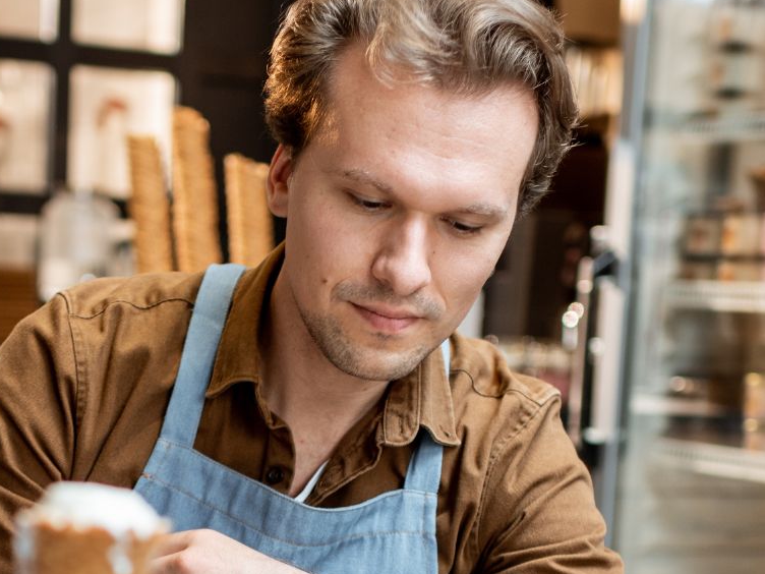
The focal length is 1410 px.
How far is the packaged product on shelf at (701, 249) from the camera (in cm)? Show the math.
Endpoints: (702, 213), (700, 279)
Actual size ≈ 16.4 cm
Size in the image = √((702 − 700)² + (279 − 213)²) = 66 px
Distance = focal length × actual size ÷ size in the image = 1410 × 16.4 ÷ 66 = 350.4 cm
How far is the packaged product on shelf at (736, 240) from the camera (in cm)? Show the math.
Endpoints: (739, 209), (737, 280)
Actual size ≈ 17.2 cm
Size in the image = √((739 − 737)² + (280 − 209)²) = 71 px
Distance = focal length × actual size ÷ size in the image = 1410 × 17.2 ÷ 71 = 341.6 cm
